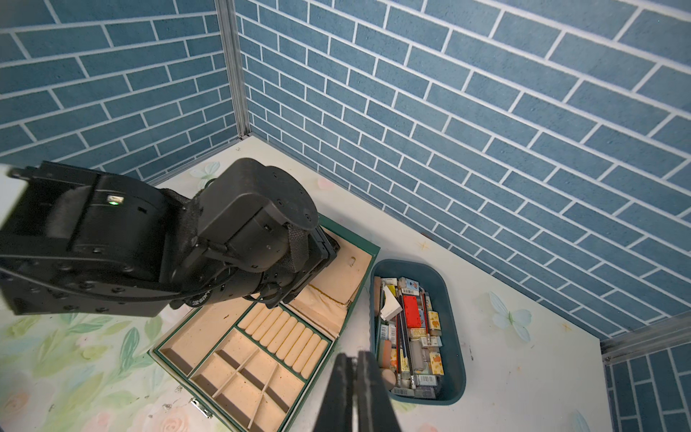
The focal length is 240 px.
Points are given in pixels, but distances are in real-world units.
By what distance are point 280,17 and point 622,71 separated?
660 mm

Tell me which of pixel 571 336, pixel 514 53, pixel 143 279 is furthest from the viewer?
pixel 571 336

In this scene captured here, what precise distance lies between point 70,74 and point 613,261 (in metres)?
1.100

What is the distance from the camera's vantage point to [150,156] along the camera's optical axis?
647 millimetres

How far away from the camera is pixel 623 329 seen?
536mm

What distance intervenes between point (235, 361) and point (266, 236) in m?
0.306

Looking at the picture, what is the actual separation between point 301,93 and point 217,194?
60.4 cm

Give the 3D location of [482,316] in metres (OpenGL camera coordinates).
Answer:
(0.315, -0.202, -0.570)

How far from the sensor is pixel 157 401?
367mm

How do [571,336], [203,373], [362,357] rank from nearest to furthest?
[362,357] → [203,373] → [571,336]

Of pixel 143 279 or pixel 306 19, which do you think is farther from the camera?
pixel 306 19

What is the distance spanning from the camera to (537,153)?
46.4cm

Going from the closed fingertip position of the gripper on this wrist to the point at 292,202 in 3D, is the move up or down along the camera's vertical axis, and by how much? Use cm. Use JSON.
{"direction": "up", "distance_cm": 6.6}

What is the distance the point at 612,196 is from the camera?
431 millimetres

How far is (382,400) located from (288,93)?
762 mm

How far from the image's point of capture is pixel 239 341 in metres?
0.395

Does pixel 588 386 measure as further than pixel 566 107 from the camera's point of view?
Yes

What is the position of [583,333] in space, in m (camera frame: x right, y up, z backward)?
(0.580, -0.251, -0.594)

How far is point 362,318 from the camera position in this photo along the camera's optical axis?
1.679 ft

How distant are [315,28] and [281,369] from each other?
65.5 centimetres

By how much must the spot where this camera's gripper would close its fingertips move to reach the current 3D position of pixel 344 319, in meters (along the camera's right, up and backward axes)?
(-0.008, -0.103, -0.326)

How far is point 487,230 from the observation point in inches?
23.76

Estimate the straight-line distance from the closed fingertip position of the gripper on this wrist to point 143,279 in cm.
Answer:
14.3

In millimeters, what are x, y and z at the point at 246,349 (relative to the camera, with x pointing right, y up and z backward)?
(-165, -188, -391)

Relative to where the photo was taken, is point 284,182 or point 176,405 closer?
point 284,182

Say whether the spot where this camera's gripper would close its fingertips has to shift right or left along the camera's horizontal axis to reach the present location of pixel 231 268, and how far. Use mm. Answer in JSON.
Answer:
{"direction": "left", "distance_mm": 93}

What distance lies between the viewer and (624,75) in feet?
1.159
